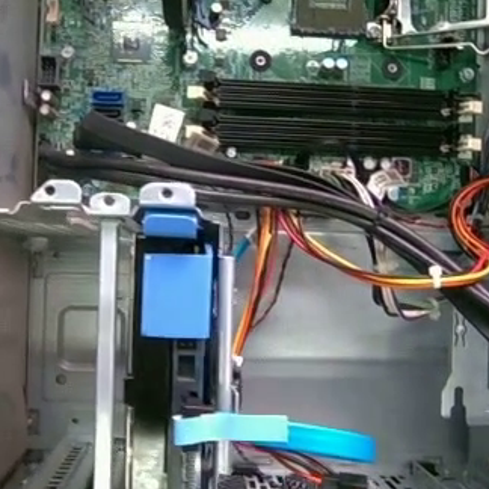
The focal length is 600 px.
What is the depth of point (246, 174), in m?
0.26
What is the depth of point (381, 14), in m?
0.33
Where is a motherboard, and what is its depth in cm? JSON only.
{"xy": [269, 29], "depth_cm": 33.0}
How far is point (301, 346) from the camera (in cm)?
34.7
